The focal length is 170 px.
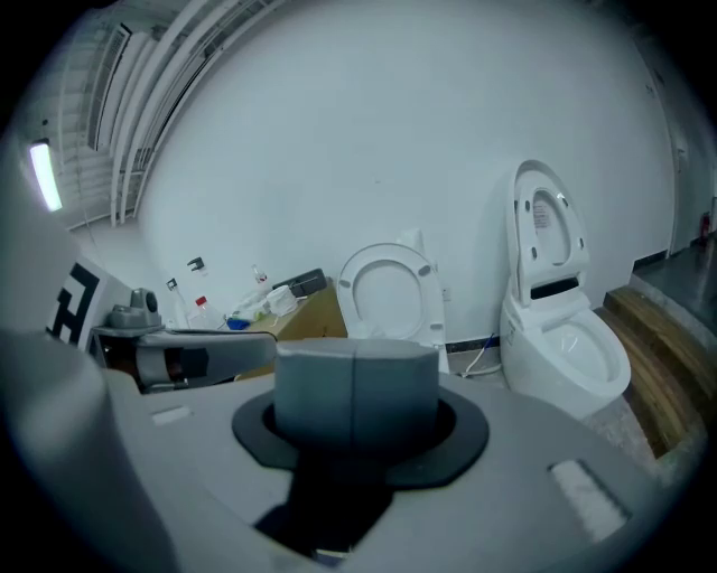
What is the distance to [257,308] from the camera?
27.93 inches

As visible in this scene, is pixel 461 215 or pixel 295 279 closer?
pixel 461 215

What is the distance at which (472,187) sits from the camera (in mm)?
584

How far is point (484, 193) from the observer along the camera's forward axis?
0.58 meters

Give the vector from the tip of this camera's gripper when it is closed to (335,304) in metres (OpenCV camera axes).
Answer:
(-0.138, 0.071, 0.833)

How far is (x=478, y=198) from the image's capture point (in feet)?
1.95

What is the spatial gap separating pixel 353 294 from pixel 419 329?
0.845 feet

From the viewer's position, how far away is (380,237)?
77.5 cm

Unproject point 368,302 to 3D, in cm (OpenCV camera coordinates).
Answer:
(2.4, 6.9, 59.1)

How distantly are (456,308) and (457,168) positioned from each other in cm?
67.8

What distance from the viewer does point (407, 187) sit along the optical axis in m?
0.66

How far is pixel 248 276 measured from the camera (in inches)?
43.54

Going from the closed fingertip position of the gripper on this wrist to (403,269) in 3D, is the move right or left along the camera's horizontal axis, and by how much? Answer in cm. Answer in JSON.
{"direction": "right", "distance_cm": 13.9}

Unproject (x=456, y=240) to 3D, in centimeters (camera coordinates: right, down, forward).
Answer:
(43.1, -19.5, 69.3)

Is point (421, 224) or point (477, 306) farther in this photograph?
point (477, 306)

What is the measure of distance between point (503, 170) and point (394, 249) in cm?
63.2

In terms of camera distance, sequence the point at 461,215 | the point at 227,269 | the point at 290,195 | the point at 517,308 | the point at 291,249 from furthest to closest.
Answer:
the point at 227,269 → the point at 291,249 → the point at 290,195 → the point at 461,215 → the point at 517,308

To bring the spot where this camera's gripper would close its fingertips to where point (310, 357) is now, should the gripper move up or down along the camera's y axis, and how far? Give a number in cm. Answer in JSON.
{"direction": "up", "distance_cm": 2.6}

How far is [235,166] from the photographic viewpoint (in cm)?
78.7

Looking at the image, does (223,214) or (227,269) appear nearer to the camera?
(223,214)

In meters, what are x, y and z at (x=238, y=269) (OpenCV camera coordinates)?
(-0.927, -0.105, 1.105)

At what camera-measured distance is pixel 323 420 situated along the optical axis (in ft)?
0.18

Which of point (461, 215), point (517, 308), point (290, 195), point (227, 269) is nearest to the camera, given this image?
point (517, 308)

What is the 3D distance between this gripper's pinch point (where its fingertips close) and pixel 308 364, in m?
0.06

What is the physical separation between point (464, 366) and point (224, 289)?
191.1 cm

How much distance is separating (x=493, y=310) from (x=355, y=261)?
80.7 centimetres

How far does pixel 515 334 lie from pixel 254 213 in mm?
1459
